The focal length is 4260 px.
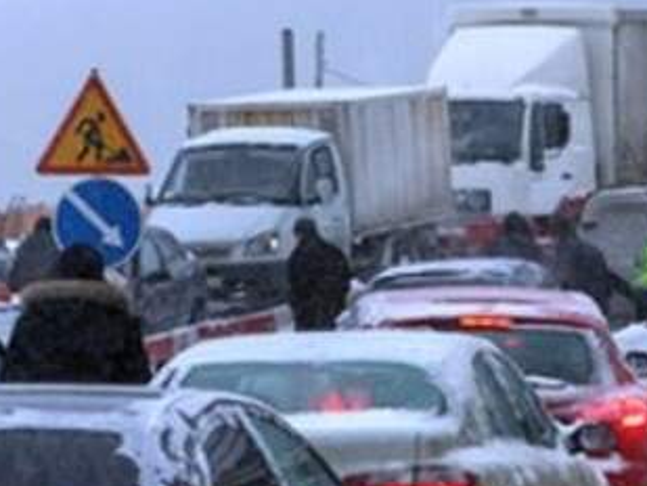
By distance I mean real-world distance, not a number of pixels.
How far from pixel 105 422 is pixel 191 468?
0.28 metres

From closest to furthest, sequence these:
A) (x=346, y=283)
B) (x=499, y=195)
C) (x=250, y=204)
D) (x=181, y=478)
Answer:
(x=181, y=478) < (x=346, y=283) < (x=250, y=204) < (x=499, y=195)

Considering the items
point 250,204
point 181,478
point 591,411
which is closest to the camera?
point 181,478

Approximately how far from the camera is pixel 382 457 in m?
15.4

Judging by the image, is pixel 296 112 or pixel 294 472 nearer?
pixel 294 472

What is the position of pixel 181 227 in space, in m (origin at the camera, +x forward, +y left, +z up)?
(42.83, 1.43, 0.16)

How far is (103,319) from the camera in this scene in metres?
19.7

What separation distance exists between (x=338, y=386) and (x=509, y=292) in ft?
21.5

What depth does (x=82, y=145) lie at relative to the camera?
2572cm

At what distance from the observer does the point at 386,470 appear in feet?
50.4

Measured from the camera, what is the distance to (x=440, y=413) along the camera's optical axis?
1597 cm

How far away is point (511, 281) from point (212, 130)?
15.9 metres

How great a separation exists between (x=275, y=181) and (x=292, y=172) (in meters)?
0.25

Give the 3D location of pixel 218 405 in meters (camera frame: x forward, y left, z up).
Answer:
(11.24, 0.28, -0.43)

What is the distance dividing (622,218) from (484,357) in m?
30.1

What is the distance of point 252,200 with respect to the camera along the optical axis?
142 feet

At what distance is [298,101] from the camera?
159 feet

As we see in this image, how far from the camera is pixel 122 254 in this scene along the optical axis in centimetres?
2555

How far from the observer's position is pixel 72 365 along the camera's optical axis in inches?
768

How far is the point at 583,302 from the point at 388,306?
1.53m

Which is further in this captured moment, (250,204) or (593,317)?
(250,204)

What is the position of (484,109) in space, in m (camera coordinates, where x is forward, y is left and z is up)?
(51.01, -1.93, 1.59)

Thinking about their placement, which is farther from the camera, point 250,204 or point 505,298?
point 250,204
